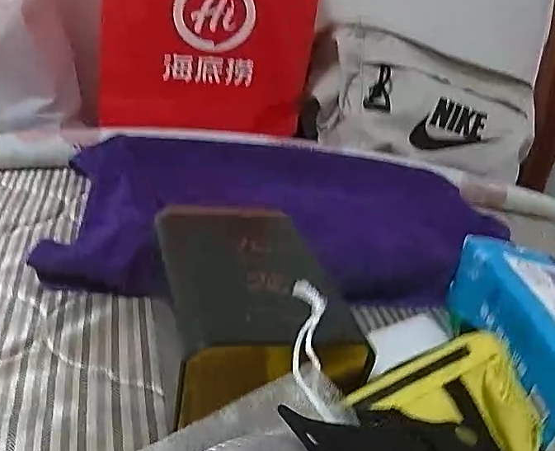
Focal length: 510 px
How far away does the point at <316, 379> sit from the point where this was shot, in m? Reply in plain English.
Seen from the camera, the point at <316, 379> lies at a depth of 0.171 m.
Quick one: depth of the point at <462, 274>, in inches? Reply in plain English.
The range from the camera to the point at <462, 274> is 13.7 in.
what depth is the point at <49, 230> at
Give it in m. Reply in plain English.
From the lens, the point at <49, 230> is about 0.350 m away.
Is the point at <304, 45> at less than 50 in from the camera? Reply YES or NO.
YES
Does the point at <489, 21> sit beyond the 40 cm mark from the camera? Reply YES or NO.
YES
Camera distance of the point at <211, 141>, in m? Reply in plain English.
The point at <211, 141> is at a depth of 0.478 m.
